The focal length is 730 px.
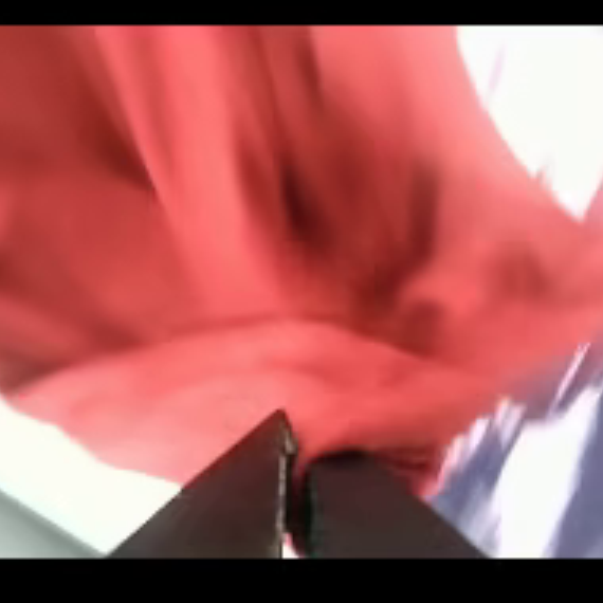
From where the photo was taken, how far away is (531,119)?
0.830ft

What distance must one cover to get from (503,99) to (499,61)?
12mm

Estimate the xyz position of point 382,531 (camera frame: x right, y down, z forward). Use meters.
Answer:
(0.012, 0.033, 0.104)

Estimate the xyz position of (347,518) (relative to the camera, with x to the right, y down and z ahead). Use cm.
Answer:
(0.7, 3.3, 11.1)

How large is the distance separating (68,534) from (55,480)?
0.039m

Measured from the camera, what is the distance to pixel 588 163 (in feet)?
0.815

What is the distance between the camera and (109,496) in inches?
16.65

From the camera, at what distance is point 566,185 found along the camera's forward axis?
251mm

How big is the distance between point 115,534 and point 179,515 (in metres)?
0.355

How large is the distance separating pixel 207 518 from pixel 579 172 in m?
0.194

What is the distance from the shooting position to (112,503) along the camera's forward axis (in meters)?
0.424

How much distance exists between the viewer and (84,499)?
0.436 metres

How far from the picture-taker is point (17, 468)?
46.1 centimetres

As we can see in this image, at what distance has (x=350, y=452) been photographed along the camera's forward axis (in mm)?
138

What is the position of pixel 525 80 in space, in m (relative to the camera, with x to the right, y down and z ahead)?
(0.075, -0.074, 0.251)

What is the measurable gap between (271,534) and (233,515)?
11mm

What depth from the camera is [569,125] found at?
0.815ft

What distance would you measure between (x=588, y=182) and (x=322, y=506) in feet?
0.571
